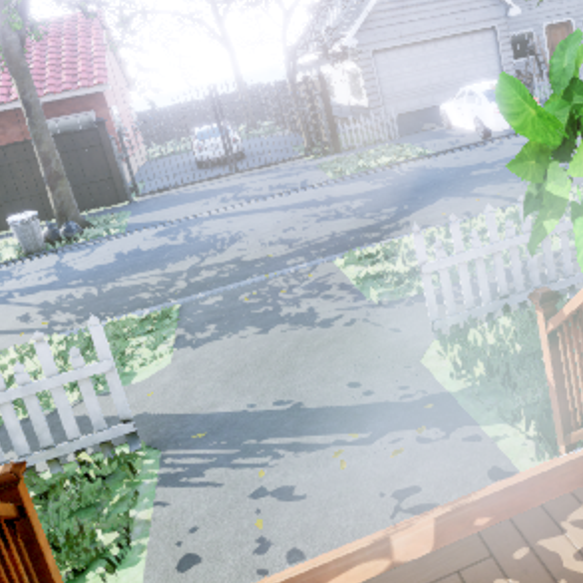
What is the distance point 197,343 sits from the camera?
7.97 meters

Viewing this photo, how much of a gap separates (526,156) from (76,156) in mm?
18436

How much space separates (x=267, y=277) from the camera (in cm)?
1015

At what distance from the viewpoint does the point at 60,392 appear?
5.73 m

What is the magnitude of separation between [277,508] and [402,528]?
1.57m

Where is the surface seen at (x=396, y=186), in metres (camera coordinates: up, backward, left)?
(2.45, -14.18, -2.45)

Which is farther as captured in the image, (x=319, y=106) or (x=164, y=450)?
(x=319, y=106)

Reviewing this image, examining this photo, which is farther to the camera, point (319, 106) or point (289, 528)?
point (319, 106)

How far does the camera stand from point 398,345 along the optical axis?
6363mm

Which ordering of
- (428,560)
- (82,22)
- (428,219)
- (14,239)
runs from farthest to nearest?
(82,22) → (14,239) → (428,219) → (428,560)

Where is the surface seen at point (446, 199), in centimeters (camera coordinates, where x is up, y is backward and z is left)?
(179, -1186, -302)

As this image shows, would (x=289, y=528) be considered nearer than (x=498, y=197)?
Yes

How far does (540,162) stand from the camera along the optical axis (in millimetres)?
3302

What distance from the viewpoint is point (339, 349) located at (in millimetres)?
6668

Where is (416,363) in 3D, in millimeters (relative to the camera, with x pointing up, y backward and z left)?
(-631, -5871, -1181)

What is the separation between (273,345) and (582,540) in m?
5.02

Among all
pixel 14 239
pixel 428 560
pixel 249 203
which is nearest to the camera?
pixel 428 560

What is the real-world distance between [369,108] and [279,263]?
13.6 m

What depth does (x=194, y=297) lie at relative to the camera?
10.2 metres

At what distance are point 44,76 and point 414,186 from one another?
17.0 metres

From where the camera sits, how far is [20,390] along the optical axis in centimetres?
567

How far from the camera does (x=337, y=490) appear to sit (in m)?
4.43

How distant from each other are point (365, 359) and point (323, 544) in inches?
98.1
